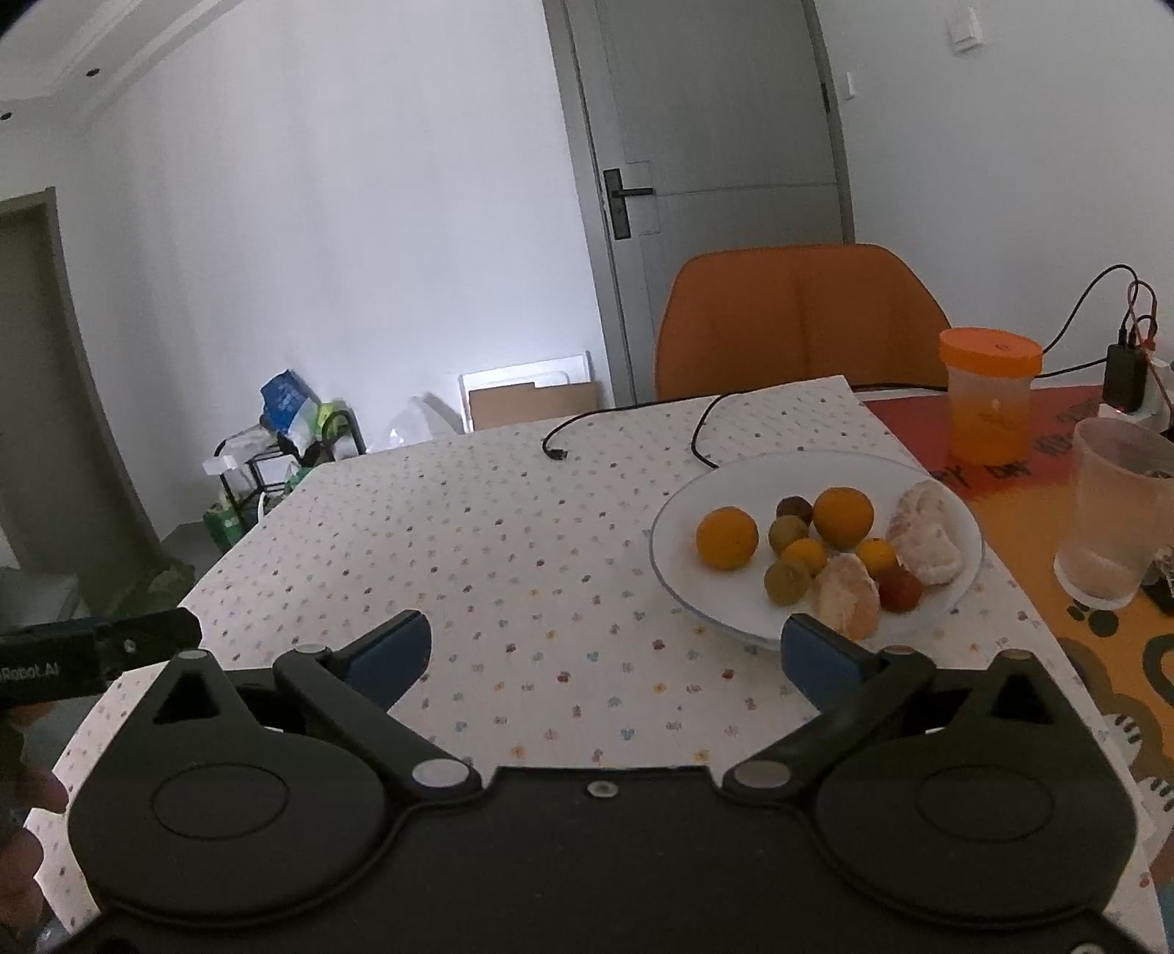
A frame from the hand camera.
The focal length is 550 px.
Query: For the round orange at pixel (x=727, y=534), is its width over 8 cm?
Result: no
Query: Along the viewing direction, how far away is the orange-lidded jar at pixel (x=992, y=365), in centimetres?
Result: 36.1 cm
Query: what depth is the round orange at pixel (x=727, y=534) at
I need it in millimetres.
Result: 333 mm
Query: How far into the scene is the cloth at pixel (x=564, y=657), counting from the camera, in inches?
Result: 12.1 in
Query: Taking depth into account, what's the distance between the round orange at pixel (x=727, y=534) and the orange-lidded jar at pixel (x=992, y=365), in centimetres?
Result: 27.6 cm
